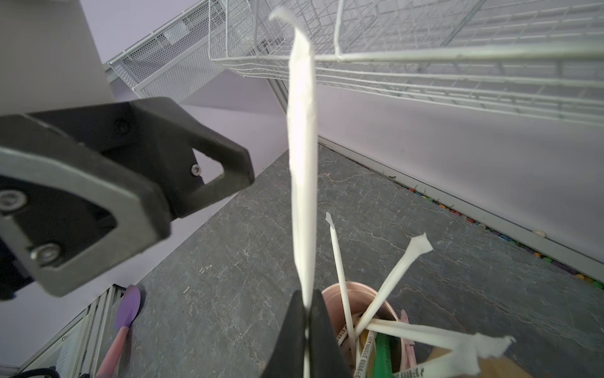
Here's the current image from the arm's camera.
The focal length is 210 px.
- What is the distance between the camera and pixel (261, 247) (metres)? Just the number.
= 0.468
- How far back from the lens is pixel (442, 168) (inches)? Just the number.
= 13.7
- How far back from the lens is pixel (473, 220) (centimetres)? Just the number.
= 32.0
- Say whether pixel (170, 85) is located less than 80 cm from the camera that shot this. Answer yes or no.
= yes
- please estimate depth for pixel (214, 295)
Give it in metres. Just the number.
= 0.442
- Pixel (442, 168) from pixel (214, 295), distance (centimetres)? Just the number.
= 48.9
